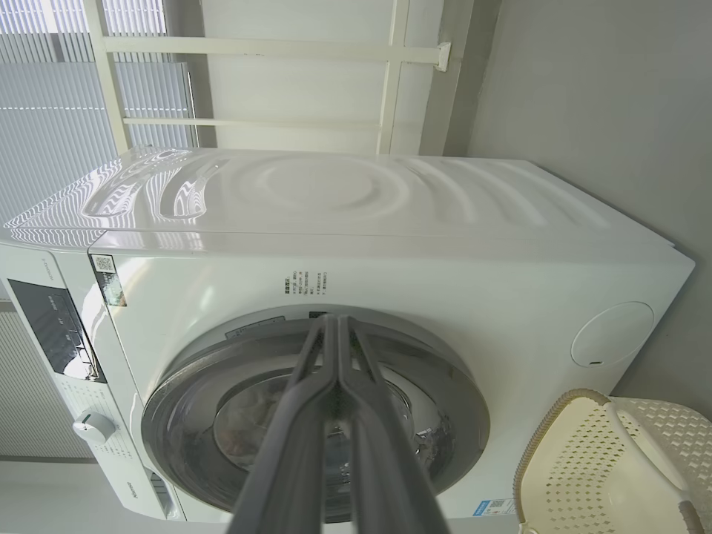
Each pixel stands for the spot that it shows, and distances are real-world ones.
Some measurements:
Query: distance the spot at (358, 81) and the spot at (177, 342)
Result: Straight line: 97.7 cm.
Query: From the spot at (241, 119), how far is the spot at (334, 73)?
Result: Approximately 31.4 cm.
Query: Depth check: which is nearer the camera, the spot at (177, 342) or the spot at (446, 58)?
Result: I'd say the spot at (177, 342).
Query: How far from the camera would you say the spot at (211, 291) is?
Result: That's 34.3 cm.
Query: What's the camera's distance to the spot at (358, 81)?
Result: Looks like 108.5 cm.
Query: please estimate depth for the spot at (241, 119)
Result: Its depth is about 109.2 cm.
